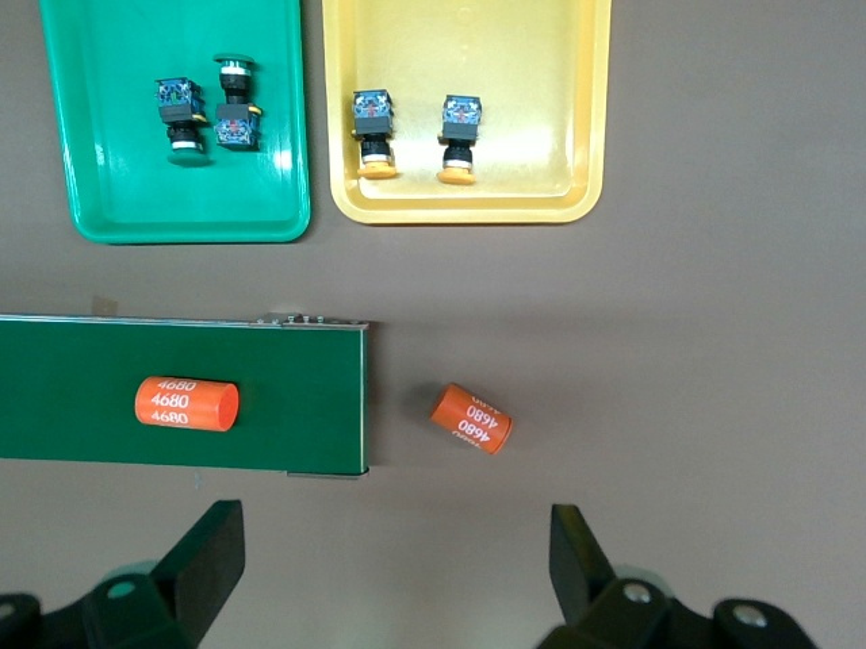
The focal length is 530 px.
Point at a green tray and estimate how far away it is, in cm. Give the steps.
Pixel: (112, 47)
Edge pixels: (59, 122), (304, 118)
Size in the image = sqrt((304 - 59)^2 + (122 - 118)^2) = 245 px
Physical size: about 25.0 cm
Depth = focal length * physical size / size in the image = 530 * 25.0 / 245 = 54.1 cm
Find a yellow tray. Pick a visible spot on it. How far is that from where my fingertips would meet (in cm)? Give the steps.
Where the fingertips would meet: pixel (402, 517), depth: about 16.4 cm
Yellow tray: pixel (531, 57), depth: about 51.0 cm
Ahead = object depth - fingertip depth = 51.0 - 16.4 = 34.6 cm
Right of the fingertips: about 10.3 cm
Down from the fingertips: about -32.4 cm
Distance = sqrt(ahead^2 + right^2 + down^2) = sqrt(34.6^2 + 10.3^2 + (-32.4)^2) = 48.5 cm
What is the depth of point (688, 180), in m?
0.525
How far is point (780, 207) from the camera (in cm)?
52.5
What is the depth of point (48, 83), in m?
0.539
